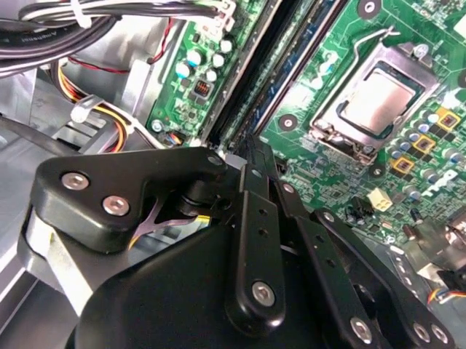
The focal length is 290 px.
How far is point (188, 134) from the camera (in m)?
0.194
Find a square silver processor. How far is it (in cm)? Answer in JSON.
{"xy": [381, 98], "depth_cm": 16.9}
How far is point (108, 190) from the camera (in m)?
0.078
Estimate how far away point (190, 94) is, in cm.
17.7
